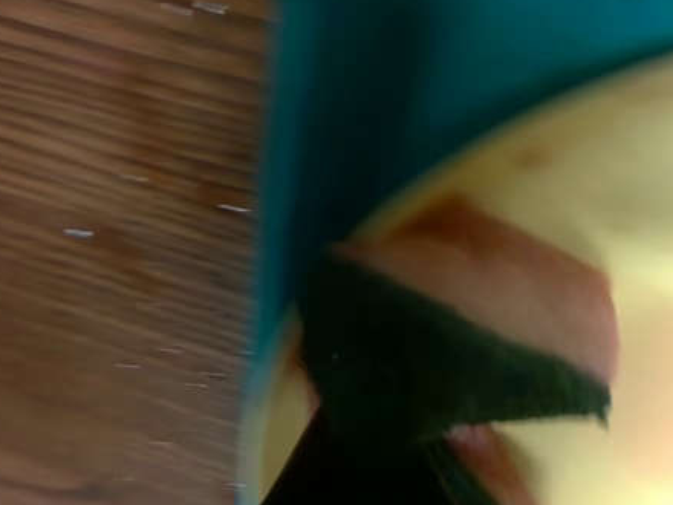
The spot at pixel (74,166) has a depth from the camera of 4.3 inches.
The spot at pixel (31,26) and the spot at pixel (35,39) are 0.1 inches apart.
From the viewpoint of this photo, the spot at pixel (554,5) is 2.9 inches away.
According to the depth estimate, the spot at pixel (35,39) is 4.0 inches from the camera.
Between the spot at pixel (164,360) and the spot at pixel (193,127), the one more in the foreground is the spot at pixel (193,127).
